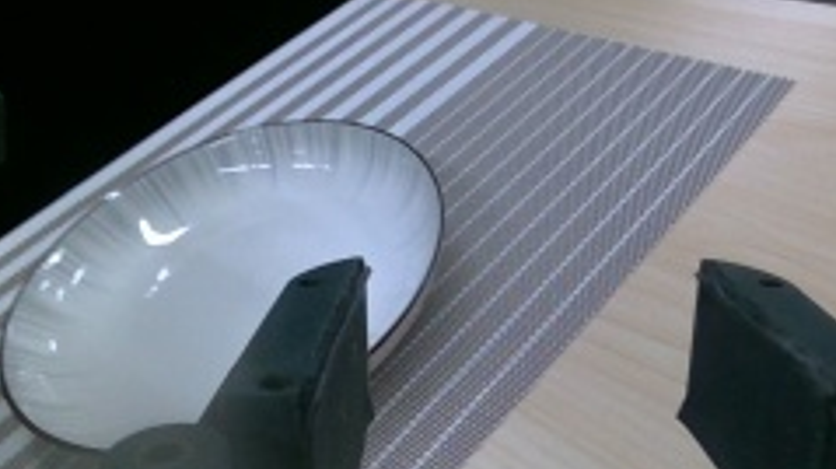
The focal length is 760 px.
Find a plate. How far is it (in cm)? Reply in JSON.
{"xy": [299, 194], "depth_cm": 35.2}
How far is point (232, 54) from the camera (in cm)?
133.0
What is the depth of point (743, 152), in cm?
32.2
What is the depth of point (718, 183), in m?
0.31
